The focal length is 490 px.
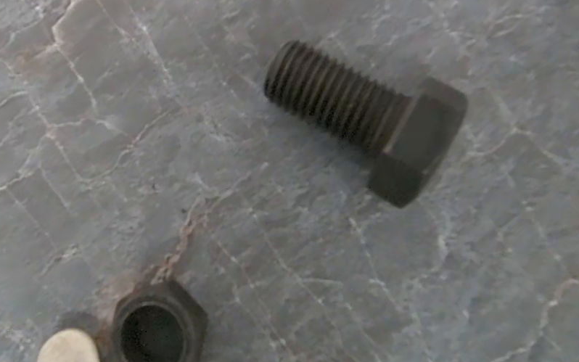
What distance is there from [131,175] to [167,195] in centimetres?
1.1

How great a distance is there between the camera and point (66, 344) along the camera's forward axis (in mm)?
117

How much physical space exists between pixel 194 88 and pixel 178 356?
0.061 m

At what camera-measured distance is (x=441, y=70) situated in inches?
4.99

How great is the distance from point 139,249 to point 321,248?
45 millimetres

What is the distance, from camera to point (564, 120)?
5.01 inches

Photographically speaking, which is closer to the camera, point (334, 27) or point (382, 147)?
point (382, 147)

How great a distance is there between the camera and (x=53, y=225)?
0.123 meters

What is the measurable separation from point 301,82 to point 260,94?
0.73 inches

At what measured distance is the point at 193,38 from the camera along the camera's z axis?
12.6cm

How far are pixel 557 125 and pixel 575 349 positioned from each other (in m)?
0.046

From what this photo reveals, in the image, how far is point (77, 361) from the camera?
11.6 cm

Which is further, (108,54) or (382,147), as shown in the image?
(108,54)

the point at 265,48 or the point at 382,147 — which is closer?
the point at 382,147

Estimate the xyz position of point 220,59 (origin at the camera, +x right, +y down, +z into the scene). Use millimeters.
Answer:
(-18, -30, 126)

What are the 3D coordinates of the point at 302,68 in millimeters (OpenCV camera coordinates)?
(2, -24, 111)

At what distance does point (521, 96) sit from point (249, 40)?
0.065 m

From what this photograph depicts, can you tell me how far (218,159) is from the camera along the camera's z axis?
125 mm

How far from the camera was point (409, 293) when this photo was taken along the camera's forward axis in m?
0.125

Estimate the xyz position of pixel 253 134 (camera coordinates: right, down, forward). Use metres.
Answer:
(-0.010, -0.011, 0.125)

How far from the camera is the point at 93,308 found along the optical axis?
12.3 cm
